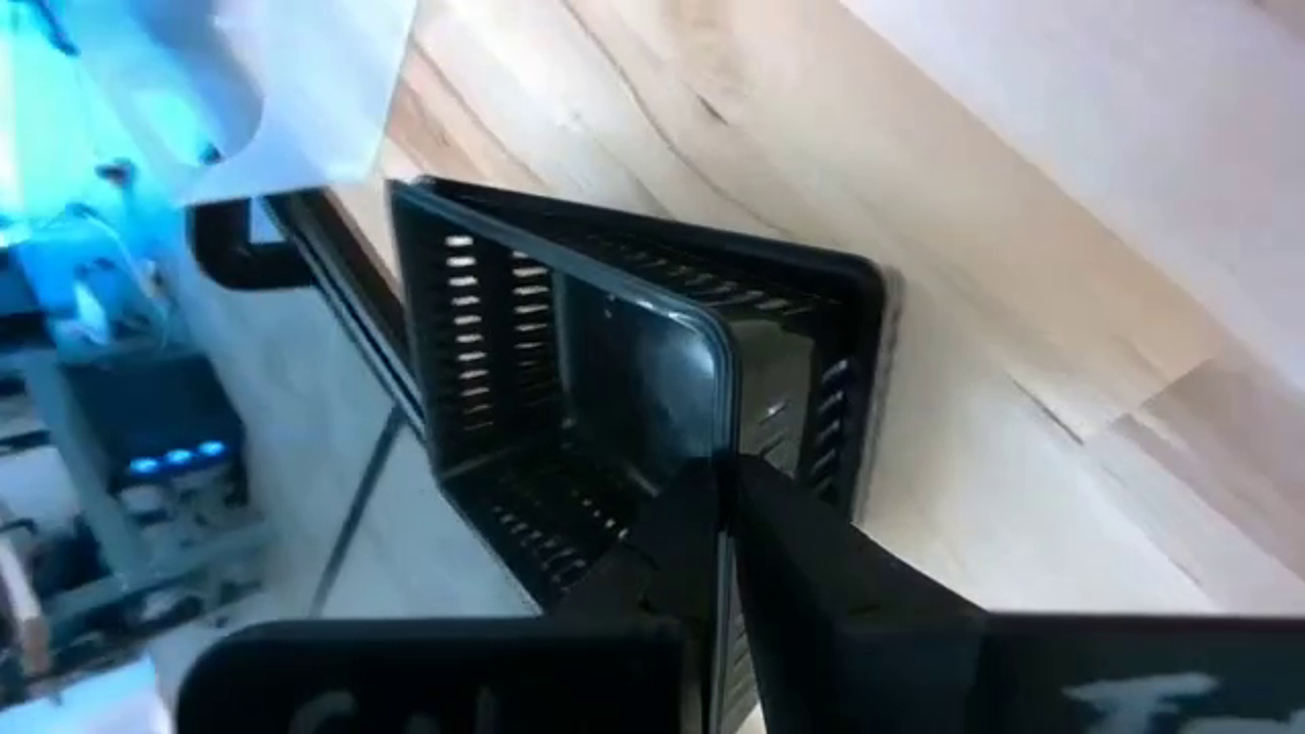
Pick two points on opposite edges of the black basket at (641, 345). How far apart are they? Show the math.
Physical span ≈ 14.5 cm
Edges: (423, 381), (861, 460)
Span in the image = sqrt((861 - 423)^2 + (460 - 381)^2) = 445 px
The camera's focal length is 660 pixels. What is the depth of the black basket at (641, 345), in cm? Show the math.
Distance from the camera = focal length * physical span / span in the image = 660 * 14.5 / 445 = 21.5 cm
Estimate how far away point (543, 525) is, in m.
0.227
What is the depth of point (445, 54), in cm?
27.6
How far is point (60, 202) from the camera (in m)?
3.836
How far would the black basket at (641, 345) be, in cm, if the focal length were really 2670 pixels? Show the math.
Distance from the camera = focal length * physical span / span in the image = 2670 * 14.5 / 445 = 87.0 cm
